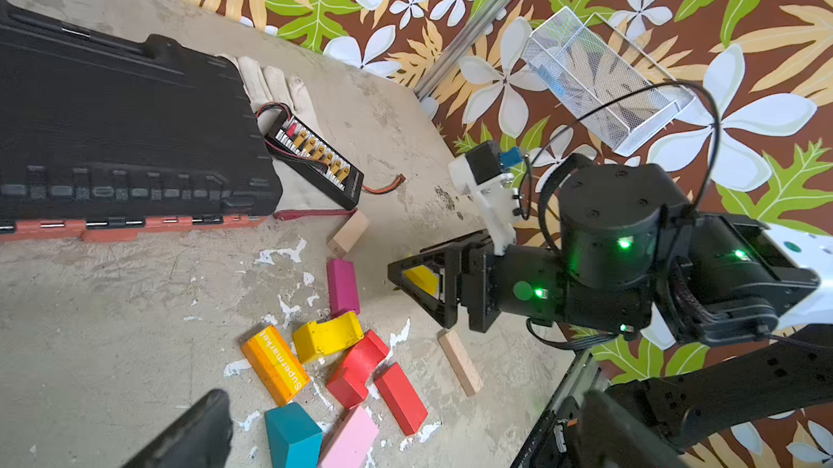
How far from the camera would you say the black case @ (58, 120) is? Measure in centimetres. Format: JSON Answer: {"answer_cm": 24.0}
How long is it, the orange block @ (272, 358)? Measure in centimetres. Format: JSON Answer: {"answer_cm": 5.7}
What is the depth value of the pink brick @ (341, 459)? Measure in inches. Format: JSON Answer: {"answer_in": 11.3}
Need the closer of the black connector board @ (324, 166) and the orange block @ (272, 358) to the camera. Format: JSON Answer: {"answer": "orange block"}
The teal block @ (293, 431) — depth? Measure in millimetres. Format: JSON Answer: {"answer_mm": 269}
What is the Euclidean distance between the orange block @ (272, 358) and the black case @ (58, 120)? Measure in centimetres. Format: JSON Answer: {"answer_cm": 22.3}
